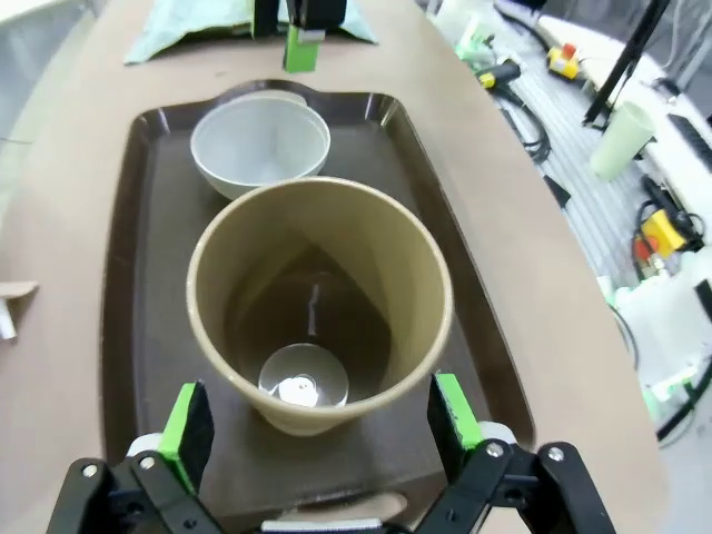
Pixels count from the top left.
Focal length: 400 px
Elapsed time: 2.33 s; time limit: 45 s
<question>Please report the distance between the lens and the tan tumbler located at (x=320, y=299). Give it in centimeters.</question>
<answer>23.0</answer>
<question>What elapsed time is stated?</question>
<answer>2.33 s</answer>
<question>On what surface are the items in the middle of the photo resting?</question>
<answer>They are resting on a dark brown tray placed on a tan tabletop.</answer>
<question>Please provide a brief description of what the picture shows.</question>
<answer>The picture shows a gripper with black and green fingers near a large tan cup and a pale bowl on a dark tray, with cables and equipment in the background.</answer>
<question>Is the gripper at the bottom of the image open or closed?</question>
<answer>It is open.</answer>
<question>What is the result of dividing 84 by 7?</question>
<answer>12</answer>
